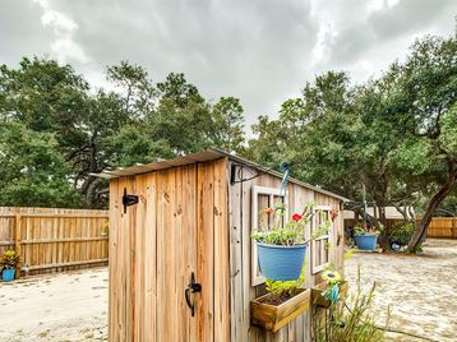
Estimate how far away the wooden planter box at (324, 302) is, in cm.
212.9
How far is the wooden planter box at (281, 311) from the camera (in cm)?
152.9
